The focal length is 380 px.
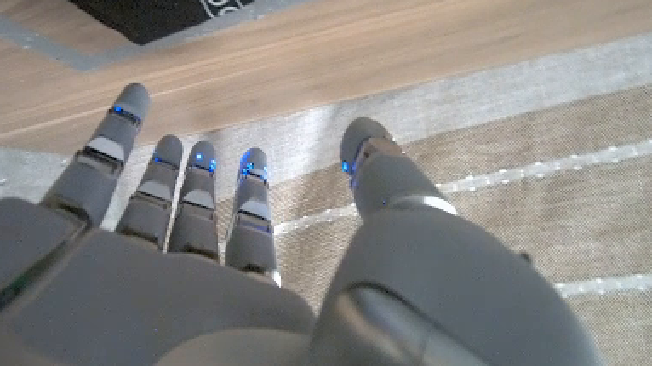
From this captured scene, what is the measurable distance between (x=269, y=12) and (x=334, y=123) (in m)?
0.258

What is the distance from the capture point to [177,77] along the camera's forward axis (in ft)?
0.883

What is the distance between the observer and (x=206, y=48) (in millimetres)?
233

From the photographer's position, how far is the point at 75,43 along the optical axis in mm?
187

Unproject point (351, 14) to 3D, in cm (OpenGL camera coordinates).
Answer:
(1.3, 9.5, -23.3)

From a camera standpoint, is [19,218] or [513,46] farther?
[513,46]

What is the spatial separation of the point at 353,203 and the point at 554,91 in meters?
0.220

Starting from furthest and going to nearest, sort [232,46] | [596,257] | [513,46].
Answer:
[596,257] → [513,46] → [232,46]

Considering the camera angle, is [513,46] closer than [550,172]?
Yes

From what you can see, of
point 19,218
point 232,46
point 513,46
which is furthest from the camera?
point 513,46

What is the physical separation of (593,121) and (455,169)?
125 millimetres

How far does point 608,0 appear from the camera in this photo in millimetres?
307

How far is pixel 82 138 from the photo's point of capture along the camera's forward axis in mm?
384

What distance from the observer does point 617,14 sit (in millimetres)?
342

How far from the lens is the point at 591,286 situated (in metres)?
0.420

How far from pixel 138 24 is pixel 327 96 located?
0.863 ft

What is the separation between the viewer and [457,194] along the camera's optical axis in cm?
43.7

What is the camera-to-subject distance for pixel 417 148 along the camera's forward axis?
1.459 ft

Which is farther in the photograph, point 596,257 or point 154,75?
point 596,257

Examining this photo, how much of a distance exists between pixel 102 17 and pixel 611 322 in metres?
0.480

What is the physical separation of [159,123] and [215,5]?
261mm

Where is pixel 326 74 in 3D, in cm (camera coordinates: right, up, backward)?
(-0.3, 8.9, -33.5)

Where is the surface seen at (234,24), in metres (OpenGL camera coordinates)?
(-0.054, 0.085, -0.209)
